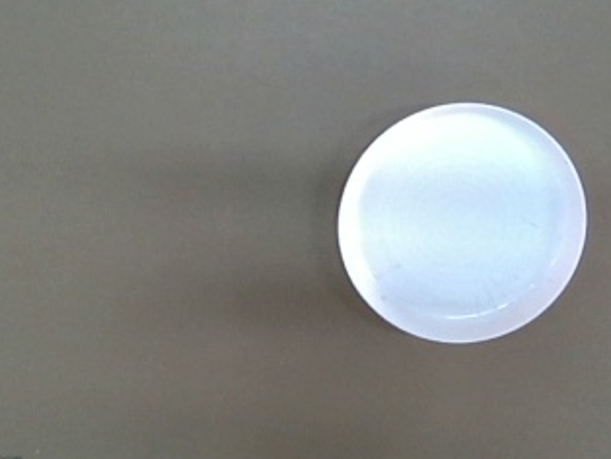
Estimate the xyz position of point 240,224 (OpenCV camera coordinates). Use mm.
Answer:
(-51, -4, 592)

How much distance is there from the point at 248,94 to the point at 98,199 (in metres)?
0.145

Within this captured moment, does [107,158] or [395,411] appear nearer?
[107,158]

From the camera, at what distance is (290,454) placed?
0.635 metres

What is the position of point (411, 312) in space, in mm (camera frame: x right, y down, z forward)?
(83, 65, 595)

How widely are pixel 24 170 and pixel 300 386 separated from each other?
280mm

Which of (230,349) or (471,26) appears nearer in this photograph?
(471,26)

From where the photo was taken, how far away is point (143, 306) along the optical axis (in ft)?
2.002

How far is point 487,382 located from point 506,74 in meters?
0.245

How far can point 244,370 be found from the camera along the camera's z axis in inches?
24.40

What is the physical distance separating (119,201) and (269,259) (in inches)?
4.97

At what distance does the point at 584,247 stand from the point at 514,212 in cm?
6.3

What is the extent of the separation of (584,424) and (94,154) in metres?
0.450

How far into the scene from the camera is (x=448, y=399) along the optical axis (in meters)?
0.619

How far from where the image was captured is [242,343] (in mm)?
615

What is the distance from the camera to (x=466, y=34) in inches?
21.77

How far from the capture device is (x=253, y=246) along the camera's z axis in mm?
596

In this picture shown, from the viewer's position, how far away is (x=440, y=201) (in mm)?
579

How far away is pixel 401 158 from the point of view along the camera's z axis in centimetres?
57.1

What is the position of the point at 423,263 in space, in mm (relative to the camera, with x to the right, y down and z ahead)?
(92, 26, 591)

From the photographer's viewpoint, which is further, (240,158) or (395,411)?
(395,411)
